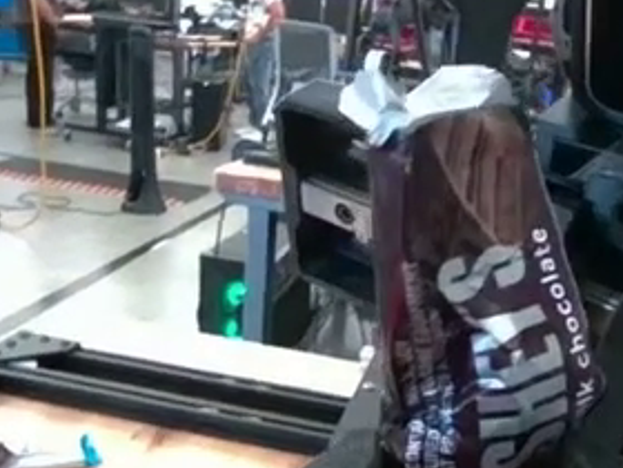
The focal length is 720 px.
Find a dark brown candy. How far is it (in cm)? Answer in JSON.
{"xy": [486, 339], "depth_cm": 9.9}
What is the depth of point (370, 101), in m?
0.095
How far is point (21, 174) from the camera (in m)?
4.549
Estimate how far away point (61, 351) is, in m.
0.645
